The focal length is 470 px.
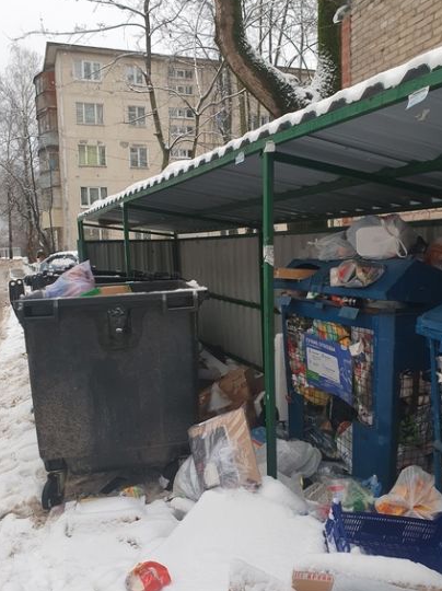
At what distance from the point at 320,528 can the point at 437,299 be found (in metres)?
1.38

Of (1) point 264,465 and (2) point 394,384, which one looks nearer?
(2) point 394,384

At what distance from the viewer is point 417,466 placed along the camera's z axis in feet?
8.30

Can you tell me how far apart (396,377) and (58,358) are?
2.05 m

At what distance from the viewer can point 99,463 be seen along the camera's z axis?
10.2 feet

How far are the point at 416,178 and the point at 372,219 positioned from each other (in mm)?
523

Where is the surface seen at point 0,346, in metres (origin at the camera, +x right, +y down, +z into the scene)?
(-4.20, 0.97, 8.87)

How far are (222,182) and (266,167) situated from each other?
60.8 inches

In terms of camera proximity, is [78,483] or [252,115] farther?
[252,115]

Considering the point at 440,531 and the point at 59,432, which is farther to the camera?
the point at 59,432

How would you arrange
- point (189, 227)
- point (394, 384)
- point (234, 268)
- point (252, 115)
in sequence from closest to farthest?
point (394, 384)
point (234, 268)
point (189, 227)
point (252, 115)

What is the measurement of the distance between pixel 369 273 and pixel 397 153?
70 centimetres

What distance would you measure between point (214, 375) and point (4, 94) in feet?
139

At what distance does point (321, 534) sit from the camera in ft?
7.16

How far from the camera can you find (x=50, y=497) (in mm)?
3093

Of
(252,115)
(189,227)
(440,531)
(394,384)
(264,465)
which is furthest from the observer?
(252,115)

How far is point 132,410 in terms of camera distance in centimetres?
312

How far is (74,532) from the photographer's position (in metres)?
2.74

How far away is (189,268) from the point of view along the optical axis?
792 cm

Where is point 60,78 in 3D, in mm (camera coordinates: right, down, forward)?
(-10401, -14069, 30669)

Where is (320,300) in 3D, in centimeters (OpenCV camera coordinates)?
(64, 3, 307)

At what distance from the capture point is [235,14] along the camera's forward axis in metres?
7.41

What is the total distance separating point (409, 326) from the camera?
260cm
